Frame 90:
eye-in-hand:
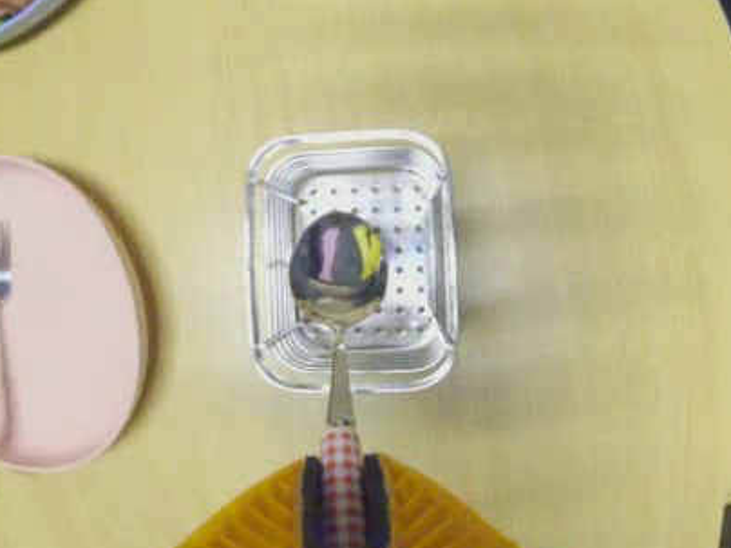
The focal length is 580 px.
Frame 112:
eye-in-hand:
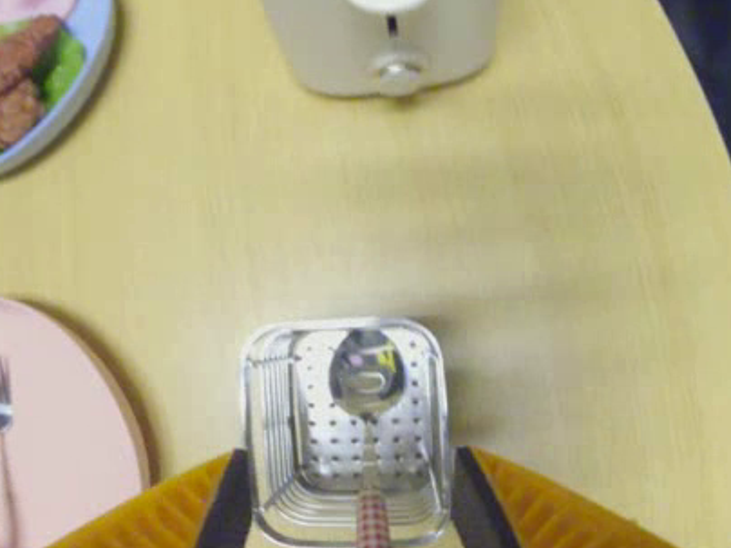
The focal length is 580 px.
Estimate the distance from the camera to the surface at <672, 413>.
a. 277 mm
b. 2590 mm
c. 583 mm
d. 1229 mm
a.
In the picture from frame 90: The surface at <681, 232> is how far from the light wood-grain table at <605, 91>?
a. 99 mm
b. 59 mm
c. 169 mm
a.
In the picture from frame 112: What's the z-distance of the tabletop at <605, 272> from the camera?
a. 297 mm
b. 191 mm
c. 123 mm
a.
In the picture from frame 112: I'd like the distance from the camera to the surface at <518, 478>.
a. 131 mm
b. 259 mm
a.
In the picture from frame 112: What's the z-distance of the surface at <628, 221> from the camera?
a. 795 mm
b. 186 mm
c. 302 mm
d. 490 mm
c.
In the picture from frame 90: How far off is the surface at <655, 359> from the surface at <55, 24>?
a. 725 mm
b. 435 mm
b.
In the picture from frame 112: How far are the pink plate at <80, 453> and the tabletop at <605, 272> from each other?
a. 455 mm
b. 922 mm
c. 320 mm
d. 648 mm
c.
